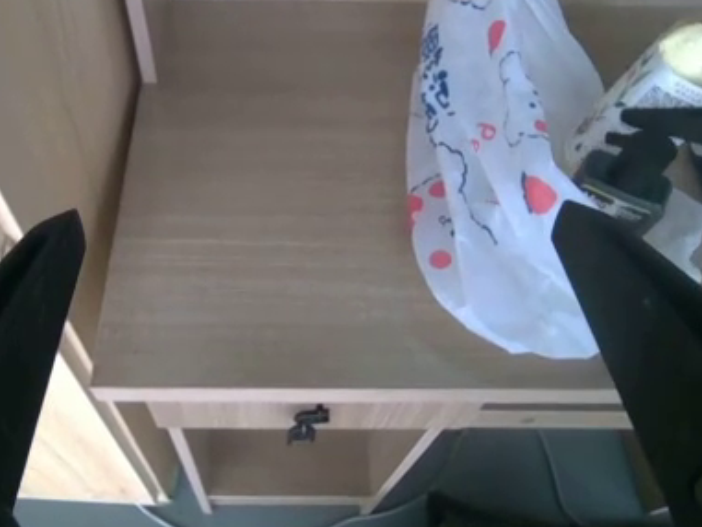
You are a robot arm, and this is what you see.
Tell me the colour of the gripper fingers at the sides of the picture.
The gripper fingers are black.
i need the depth for the white translucent plastic shopping bag at pixel <479, 187>
Roughly is fine.
The camera is separated from the white translucent plastic shopping bag at pixel <479, 187> by 49 cm.
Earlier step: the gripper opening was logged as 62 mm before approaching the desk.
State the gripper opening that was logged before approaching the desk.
62 mm
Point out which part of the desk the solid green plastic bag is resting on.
The plastic bag on the right side of the desk is white with red and blue printing, not solid green.
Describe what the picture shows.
A wrist or gripper camera looks down at a light wood-look desk with a printed white plastic bag and a few items on the right, a drawer with a dark handle and an open compartment below, and black gripper fingers at both sides.
